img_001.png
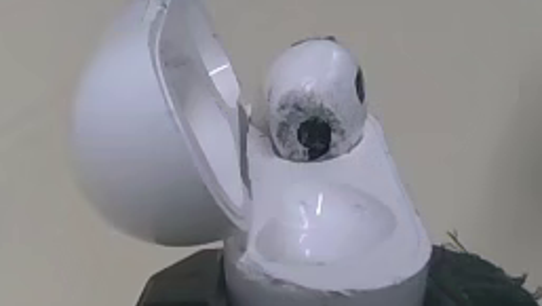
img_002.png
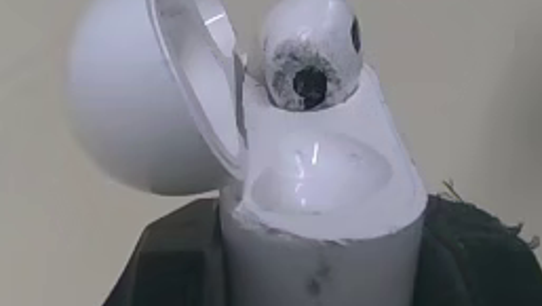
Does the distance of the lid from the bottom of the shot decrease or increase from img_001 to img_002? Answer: increase
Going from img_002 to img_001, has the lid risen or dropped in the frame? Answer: dropped
